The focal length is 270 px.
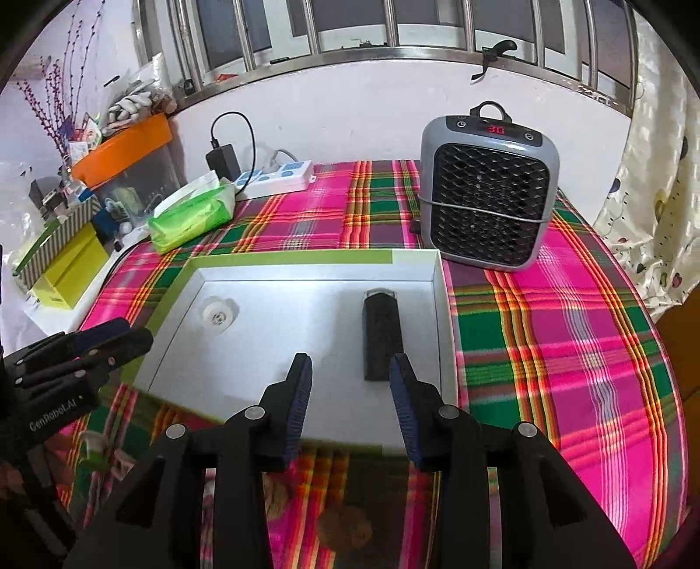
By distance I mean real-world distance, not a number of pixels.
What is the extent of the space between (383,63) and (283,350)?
18.53 inches

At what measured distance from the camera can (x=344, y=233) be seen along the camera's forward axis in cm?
29.0

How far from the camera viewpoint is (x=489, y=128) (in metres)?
0.150

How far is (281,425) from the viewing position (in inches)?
2.88

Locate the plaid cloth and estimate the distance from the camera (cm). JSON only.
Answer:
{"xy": [546, 324], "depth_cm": 17.9}

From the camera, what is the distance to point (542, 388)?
0.479 feet

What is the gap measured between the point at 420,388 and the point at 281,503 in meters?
0.104

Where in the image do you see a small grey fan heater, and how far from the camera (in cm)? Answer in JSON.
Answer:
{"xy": [488, 187], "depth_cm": 17.2}

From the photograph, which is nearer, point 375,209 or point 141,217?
point 375,209

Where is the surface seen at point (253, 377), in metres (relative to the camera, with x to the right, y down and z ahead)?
(-0.070, 0.062, 0.184)

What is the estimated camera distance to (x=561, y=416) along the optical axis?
0.128 m

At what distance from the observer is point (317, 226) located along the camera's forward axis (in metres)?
0.309

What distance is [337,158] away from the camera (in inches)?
19.02

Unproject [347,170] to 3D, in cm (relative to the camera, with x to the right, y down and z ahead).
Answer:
(-0.2, -21.1, 42.9)

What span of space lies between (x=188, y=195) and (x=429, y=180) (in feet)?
1.072

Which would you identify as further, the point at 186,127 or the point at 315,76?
the point at 186,127

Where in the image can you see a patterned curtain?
[652, 197]

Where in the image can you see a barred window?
(393,26)

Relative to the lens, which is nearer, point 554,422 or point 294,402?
point 294,402

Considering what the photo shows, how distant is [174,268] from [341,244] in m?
0.224

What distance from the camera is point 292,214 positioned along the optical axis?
0.341 m
